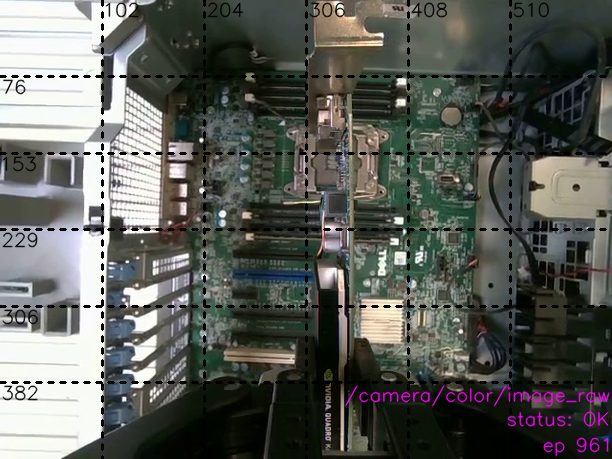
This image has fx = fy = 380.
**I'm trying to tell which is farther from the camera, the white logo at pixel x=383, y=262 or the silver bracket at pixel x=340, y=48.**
the white logo

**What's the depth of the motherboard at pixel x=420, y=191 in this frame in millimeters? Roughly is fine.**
379 millimetres

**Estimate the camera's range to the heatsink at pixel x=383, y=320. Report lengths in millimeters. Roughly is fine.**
375 millimetres

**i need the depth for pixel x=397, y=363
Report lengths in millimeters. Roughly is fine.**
381 millimetres

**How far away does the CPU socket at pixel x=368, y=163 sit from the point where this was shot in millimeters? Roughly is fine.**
375 millimetres

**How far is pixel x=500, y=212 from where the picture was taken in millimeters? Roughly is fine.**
345 millimetres

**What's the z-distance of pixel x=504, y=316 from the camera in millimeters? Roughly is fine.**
381 millimetres

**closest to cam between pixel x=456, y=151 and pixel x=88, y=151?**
pixel x=88, y=151

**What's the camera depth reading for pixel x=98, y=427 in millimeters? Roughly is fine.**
237 millimetres

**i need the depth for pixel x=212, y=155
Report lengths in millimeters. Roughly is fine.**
381 millimetres

